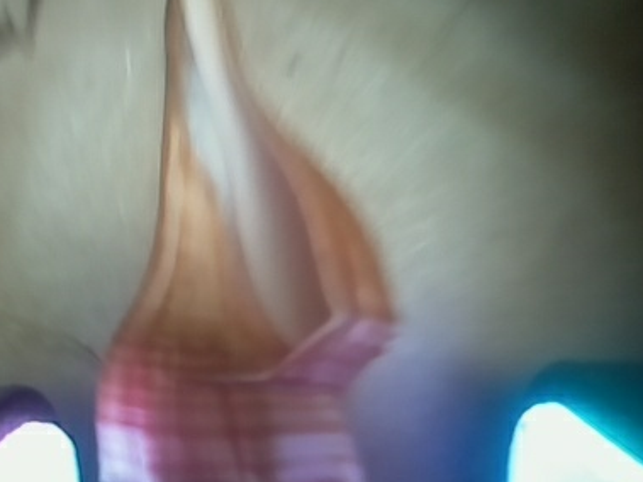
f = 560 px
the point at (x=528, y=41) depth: 90 mm
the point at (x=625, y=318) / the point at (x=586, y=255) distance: 12 mm
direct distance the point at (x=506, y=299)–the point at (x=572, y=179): 22 mm
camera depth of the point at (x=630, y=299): 91 mm
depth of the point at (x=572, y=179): 91 mm
